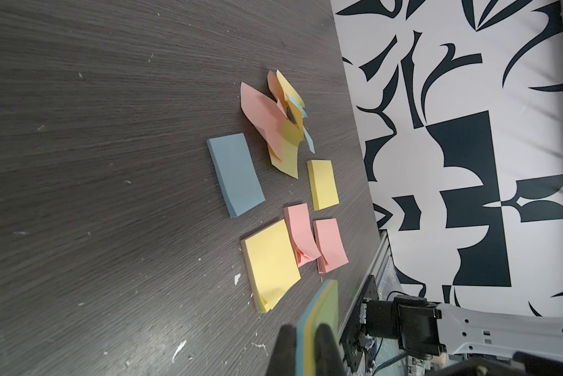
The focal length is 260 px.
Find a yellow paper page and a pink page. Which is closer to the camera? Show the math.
Yellow paper page: pixel (268, 251), depth ≈ 30.0 cm
Pink page: pixel (297, 214), depth ≈ 36.7 cm
Compare the depths: 30.0 < 36.7
Closer: yellow paper page
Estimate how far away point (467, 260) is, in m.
0.715
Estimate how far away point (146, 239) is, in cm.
19.3
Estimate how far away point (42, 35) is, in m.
0.157
